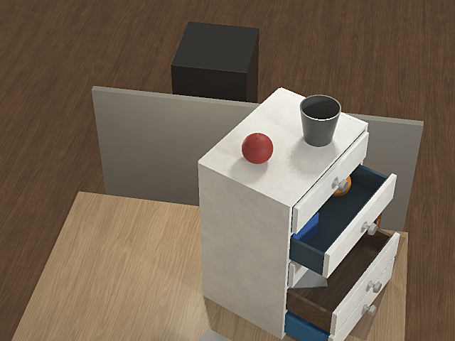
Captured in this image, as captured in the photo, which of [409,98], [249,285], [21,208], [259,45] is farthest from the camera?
[259,45]

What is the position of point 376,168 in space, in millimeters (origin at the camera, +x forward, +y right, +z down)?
(2429, 425, -5)

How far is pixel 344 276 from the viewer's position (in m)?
2.016

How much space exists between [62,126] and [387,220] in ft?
5.317

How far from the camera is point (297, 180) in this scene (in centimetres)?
176.4

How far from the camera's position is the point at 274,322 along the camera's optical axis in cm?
198.1

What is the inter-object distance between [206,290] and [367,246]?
1.340ft

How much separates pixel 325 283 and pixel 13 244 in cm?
150.6

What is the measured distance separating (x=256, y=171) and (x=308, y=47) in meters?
2.353

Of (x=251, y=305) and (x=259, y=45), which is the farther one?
(x=259, y=45)

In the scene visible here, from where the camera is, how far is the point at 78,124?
3.623 metres

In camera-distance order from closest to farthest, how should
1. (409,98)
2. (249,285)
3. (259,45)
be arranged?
(249,285) → (409,98) → (259,45)

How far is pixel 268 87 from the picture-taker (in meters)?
3.810

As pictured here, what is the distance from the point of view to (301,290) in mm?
1986

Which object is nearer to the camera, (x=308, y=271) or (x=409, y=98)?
(x=308, y=271)

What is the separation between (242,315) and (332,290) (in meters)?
0.226

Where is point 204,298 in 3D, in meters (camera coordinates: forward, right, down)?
(2.097, -0.057, 0.315)

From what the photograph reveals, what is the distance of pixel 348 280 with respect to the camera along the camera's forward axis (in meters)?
2.008

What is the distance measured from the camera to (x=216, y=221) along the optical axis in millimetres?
1888

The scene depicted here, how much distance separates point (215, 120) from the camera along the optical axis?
7.932ft

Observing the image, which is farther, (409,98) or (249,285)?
(409,98)

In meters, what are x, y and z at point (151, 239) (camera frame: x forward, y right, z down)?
(2.242, -0.201, 0.183)

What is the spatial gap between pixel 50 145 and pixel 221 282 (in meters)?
1.708
